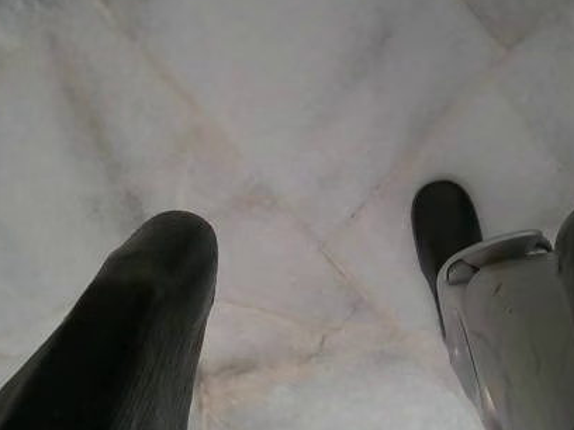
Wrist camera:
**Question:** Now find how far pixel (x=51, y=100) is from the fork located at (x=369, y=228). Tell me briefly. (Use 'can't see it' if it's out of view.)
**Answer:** can't see it

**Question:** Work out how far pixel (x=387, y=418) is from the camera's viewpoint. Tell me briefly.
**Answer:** In camera coordinates, pixel (x=387, y=418) has a depth of 0.622 m.

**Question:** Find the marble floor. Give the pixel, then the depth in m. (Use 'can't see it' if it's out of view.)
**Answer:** (x=315, y=62), 0.594 m

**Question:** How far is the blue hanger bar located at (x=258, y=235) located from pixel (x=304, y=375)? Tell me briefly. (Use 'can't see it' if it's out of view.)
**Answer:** can't see it

